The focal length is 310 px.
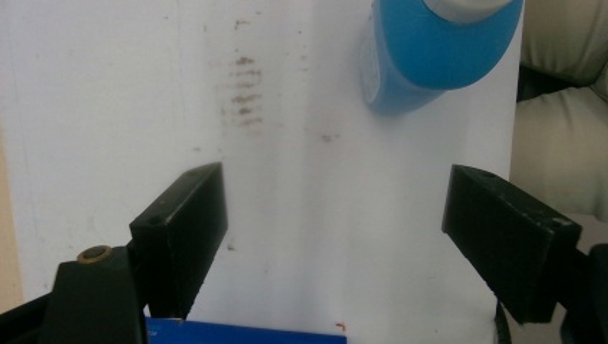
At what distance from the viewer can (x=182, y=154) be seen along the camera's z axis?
1.000ft

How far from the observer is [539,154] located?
1.283 ft

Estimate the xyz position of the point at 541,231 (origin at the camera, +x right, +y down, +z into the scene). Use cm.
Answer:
(5.1, 1.3, 6.6)

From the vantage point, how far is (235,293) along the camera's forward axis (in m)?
0.321

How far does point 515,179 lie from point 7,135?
1.930 feet

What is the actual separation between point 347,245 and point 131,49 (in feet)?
0.920

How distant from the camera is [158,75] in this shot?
29.6cm

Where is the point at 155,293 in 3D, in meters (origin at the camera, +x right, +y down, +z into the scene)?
(-0.035, 0.028, 0.073)

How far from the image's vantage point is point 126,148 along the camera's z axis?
0.310m

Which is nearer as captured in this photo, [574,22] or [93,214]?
[93,214]

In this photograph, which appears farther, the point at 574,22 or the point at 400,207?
the point at 574,22

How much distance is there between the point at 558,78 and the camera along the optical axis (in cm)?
44.7

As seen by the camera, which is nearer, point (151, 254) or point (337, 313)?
point (151, 254)

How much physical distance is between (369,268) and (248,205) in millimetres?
132

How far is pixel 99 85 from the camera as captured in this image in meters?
0.304

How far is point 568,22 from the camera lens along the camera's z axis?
378mm

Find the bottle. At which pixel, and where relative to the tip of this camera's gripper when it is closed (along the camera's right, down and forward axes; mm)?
(430, 58), offset (38, -50, 2)

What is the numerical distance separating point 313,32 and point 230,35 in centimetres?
7.6
